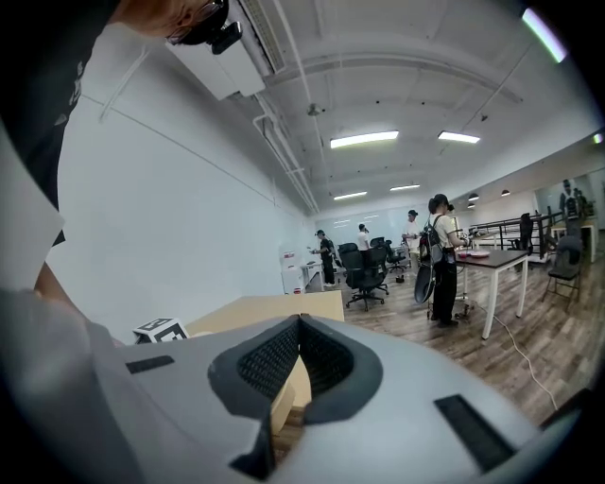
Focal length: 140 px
Ranking the surface at <246, 261> and the table located at <274, 307> by depth, the farther comes out as the surface at <246, 261>.
Measured from the camera, the surface at <363, 187> is 4.84 m away.
The image puts the surface at <197, 305> at a depth of 0.82 m.
